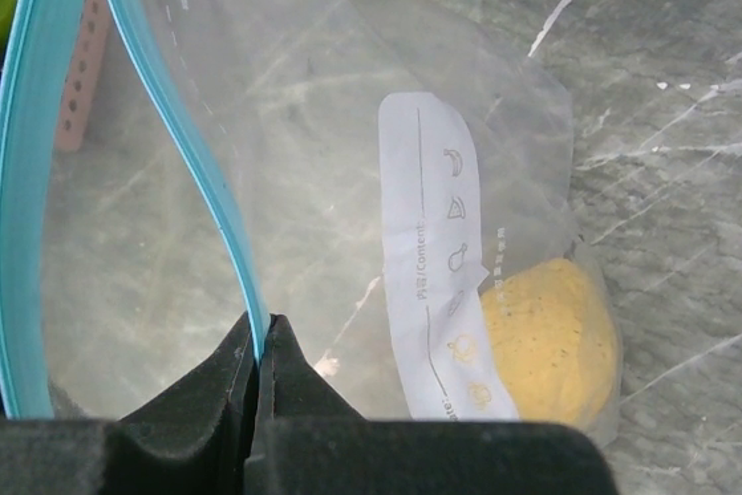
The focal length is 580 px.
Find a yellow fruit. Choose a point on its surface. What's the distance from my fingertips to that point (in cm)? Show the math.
Where the fingertips would meet: pixel (264, 324), depth: about 14.9 cm
Yellow fruit: pixel (551, 331), depth: about 27.1 cm
Forward = object depth - fingertip depth = 27.1 - 14.9 = 12.2 cm
Right of the fingertips: about 13.1 cm
Down from the fingertips: about 1.9 cm
Total distance = sqrt(forward^2 + right^2 + down^2) = sqrt(12.2^2 + 13.1^2 + 1.9^2) = 18.0 cm
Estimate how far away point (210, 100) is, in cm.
40.5
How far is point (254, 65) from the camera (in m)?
0.391
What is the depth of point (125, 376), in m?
0.387
